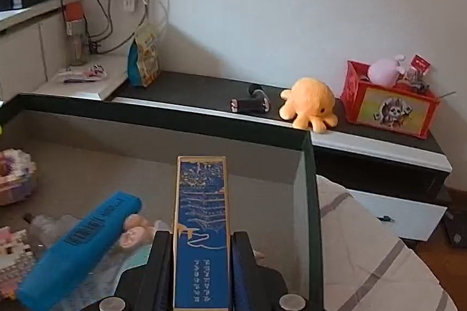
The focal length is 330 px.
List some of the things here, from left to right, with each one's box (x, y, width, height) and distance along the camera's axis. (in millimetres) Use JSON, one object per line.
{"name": "orange octopus plush", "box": [279, 78, 59, 55], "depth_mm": 972}
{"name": "red box", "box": [341, 61, 99, 77], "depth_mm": 981}

